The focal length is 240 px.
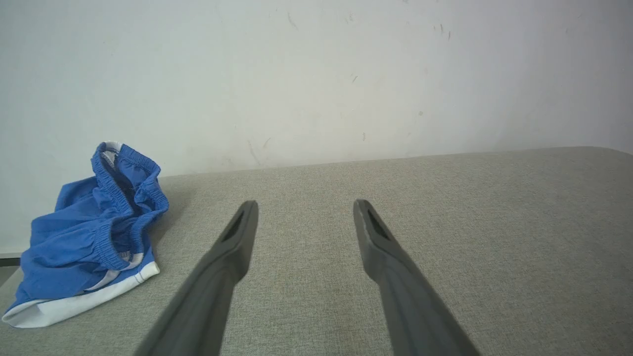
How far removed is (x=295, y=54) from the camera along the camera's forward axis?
0.46m

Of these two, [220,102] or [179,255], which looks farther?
[220,102]

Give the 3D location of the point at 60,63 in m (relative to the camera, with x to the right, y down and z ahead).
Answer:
(-0.496, -0.212, 0.443)

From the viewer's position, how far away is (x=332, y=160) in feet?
2.01

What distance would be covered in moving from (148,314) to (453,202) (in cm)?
36.8

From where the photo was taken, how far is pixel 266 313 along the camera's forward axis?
8.52 inches

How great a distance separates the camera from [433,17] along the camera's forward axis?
17.15 inches

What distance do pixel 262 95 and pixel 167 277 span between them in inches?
14.77

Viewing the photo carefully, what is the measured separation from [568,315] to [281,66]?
521 mm

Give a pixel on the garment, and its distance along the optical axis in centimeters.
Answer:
(91,232), 24.9 centimeters

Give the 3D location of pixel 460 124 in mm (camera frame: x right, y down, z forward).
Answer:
(346, -112, 571)

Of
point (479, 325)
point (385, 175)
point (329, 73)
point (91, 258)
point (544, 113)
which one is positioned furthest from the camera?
point (544, 113)

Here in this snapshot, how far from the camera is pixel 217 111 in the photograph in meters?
0.52

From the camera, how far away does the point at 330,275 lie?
0.792ft

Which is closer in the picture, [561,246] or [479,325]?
[479,325]

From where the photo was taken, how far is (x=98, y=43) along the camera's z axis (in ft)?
1.41

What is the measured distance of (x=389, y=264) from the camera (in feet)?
0.23

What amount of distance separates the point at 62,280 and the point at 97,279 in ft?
0.09
